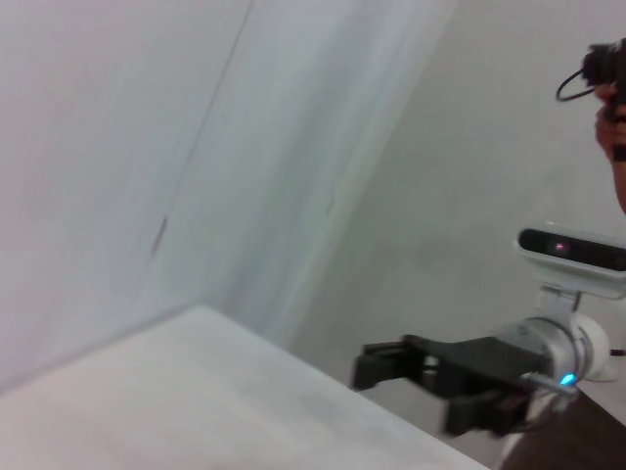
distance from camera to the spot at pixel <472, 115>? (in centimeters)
160.1 centimetres
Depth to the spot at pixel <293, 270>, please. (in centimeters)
130.8 centimetres
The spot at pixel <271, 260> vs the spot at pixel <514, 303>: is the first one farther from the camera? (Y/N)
N
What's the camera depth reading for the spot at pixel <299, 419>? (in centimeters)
71.1 centimetres
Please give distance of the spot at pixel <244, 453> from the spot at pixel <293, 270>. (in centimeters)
72.3 centimetres
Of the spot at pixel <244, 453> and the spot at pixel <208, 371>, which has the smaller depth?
the spot at pixel <244, 453>
